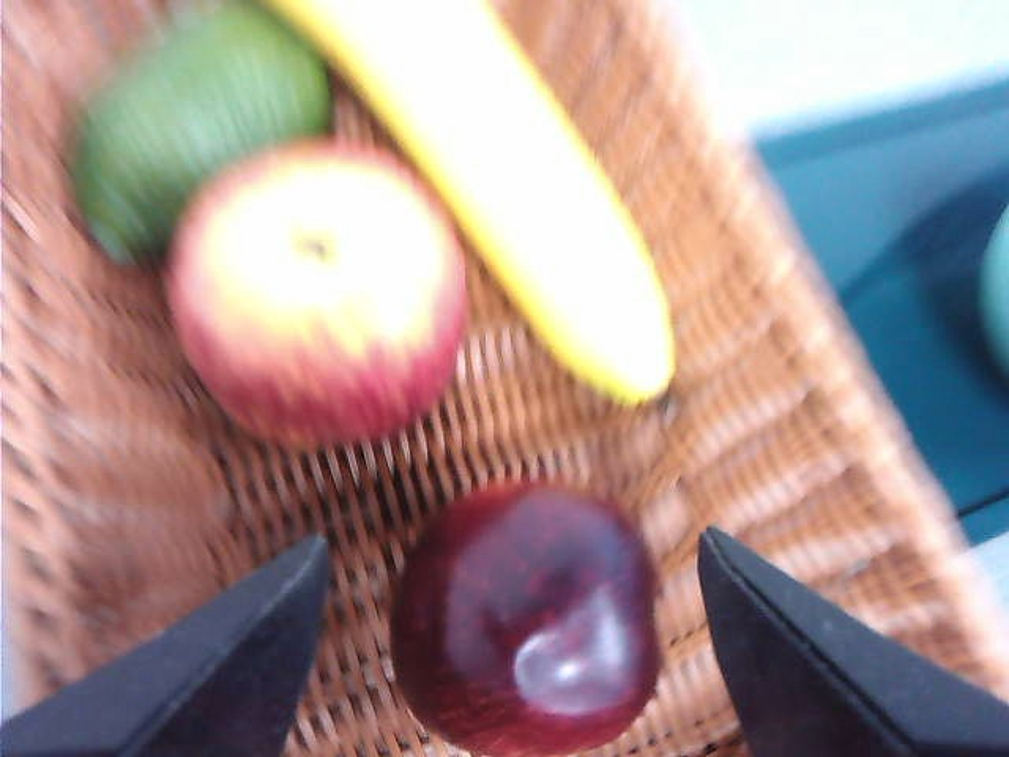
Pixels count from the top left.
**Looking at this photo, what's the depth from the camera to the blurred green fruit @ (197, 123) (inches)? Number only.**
7.2

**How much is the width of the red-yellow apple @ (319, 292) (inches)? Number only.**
2.6

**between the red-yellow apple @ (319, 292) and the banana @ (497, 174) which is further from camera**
banana

